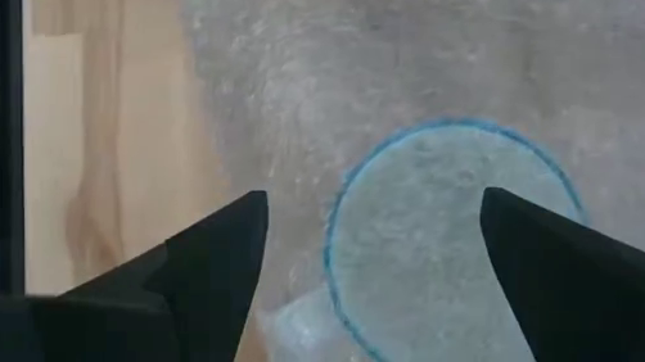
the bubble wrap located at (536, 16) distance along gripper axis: 0.154 meters.
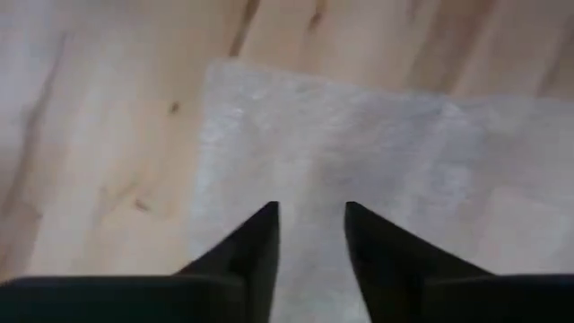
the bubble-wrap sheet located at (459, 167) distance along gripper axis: 0.108 meters.
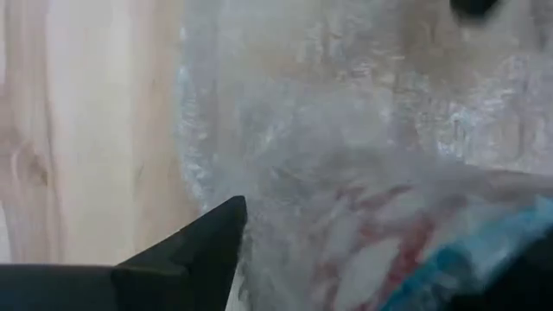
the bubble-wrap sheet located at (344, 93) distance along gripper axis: 0.030 meters.
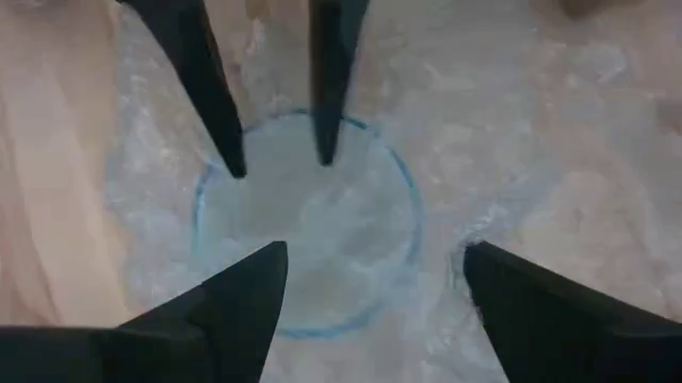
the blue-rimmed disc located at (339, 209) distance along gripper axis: 0.111 meters.
